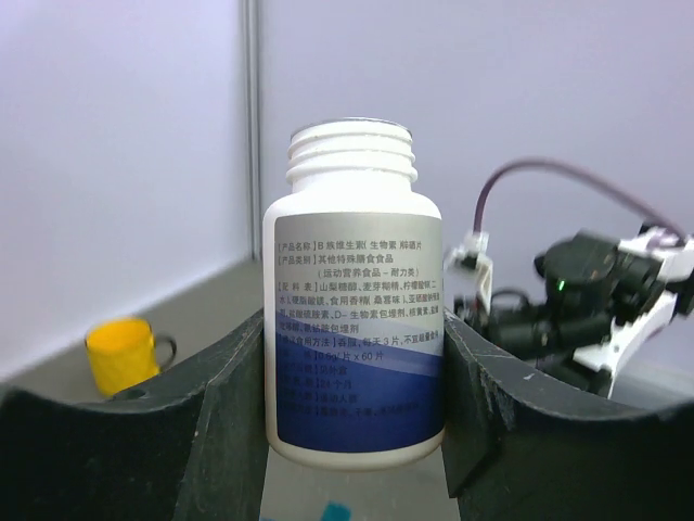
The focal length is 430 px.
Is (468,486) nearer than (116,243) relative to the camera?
Yes

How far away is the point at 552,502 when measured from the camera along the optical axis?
63mm

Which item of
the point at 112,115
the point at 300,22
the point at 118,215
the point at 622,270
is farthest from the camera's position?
the point at 300,22

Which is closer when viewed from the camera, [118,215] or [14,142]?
[14,142]

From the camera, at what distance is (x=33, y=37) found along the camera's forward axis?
1.958 ft

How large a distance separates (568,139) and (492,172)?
0.442 feet

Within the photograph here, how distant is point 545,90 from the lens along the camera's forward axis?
0.69m

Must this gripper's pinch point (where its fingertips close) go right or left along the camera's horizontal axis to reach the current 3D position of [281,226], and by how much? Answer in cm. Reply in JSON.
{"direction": "left", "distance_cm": 1.8}

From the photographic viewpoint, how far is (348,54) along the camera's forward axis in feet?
2.75

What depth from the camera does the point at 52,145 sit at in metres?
0.65

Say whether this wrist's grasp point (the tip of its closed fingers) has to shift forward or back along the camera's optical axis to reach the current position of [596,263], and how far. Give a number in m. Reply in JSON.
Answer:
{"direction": "forward", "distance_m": 0.223}

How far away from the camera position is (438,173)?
83.3 cm

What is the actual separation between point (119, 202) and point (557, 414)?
0.86 m

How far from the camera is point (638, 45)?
0.62 metres

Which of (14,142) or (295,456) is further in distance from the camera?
(14,142)

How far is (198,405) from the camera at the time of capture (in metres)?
0.07

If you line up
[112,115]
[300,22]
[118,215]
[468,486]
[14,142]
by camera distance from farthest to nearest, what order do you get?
[300,22]
[118,215]
[112,115]
[14,142]
[468,486]

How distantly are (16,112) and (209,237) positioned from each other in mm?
451

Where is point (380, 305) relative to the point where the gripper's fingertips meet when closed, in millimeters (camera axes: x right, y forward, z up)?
(5, -51, 9)

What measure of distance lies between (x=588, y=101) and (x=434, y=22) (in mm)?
295

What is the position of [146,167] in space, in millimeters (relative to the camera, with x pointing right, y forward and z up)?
(-395, 809, 179)

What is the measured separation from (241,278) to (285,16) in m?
0.58

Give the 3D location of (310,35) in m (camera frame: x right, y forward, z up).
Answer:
(-0.086, 0.863, 0.463)

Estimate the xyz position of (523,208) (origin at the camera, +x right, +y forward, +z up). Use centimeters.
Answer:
(31.7, 78.4, 9.7)

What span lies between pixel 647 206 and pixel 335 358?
2.463 feet

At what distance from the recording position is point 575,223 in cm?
75.0

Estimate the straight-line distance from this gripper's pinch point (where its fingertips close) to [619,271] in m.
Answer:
0.39
